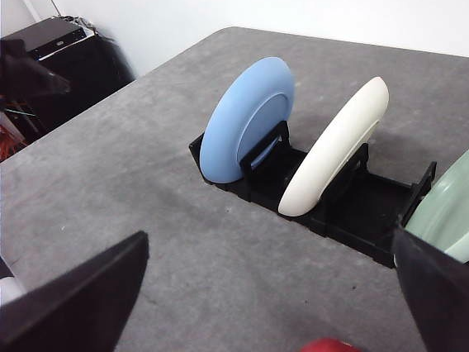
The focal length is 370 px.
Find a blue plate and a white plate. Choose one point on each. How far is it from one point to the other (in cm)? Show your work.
Blue plate: pixel (258, 102), depth ≈ 47.5 cm
White plate: pixel (355, 122), depth ≈ 36.4 cm
Offset across the image ≈ 10.5 cm
Depth offset = 47.5 − 36.4 = 11.1 cm
Straight-line distance = √(offset across the image² + depth offset²) = √(10.5² + 11.1²) = 15.3 cm
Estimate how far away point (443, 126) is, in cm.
59.2
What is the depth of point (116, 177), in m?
0.676
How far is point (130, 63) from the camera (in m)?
1.706
